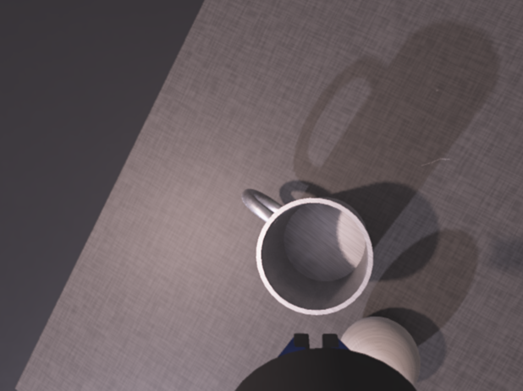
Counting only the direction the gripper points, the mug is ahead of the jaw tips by 204 mm.
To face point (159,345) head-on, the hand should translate 143 mm left and 148 mm down.
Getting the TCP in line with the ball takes 63 mm right and 86 mm down.
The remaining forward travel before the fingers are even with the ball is 127 mm.
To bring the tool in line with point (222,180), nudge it left.
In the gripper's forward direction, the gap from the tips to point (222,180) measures 238 mm.
